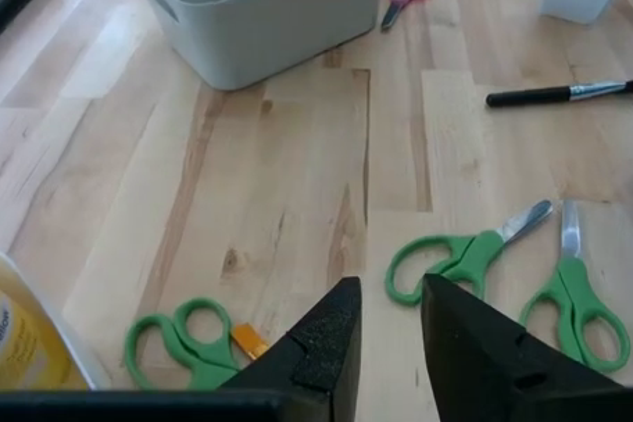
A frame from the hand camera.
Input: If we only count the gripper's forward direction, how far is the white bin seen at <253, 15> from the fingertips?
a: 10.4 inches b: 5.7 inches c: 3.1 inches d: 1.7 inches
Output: a
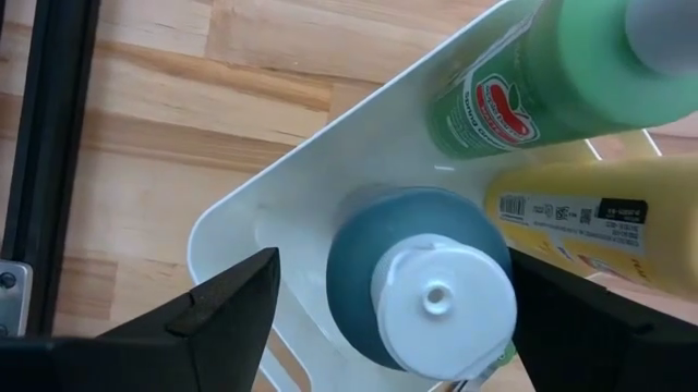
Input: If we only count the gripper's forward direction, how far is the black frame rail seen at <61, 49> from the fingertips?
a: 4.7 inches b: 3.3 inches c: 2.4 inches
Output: a
